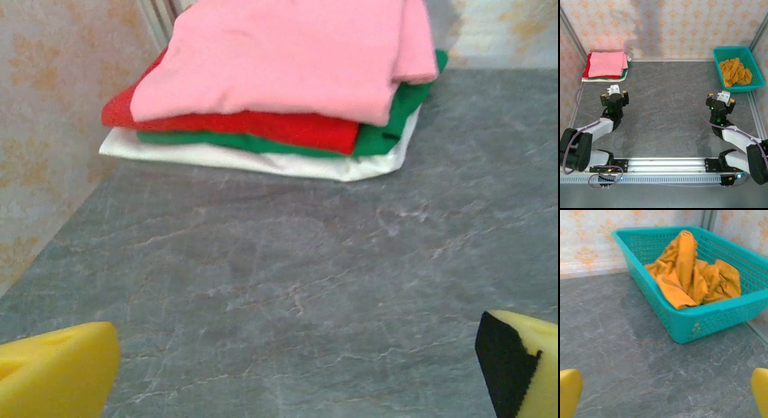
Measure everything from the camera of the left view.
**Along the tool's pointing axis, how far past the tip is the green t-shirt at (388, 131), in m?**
Still 0.215 m.

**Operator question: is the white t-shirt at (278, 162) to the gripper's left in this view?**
yes

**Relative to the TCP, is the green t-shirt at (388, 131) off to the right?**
yes

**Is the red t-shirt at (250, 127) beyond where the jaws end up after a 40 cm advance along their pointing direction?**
no

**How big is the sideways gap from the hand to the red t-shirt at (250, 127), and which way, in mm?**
39 mm left.

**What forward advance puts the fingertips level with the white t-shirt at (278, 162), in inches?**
Around 9.0 in forward.

